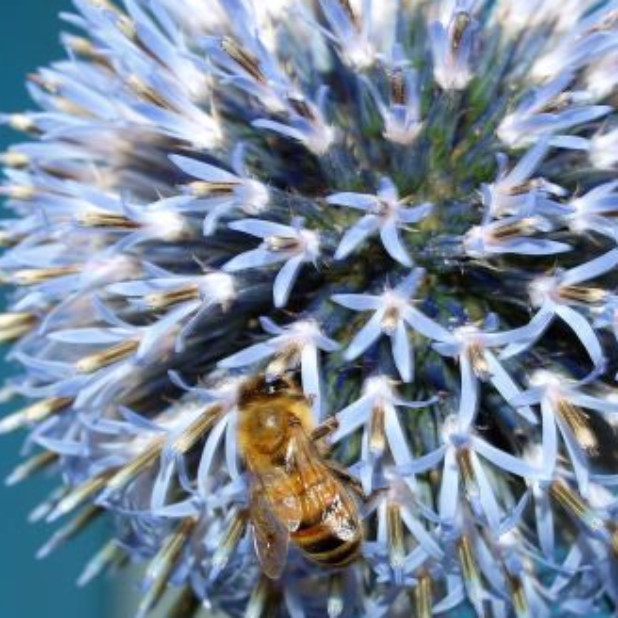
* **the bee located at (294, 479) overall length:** 13 mm
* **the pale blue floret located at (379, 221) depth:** 124 mm
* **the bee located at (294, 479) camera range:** 125 mm
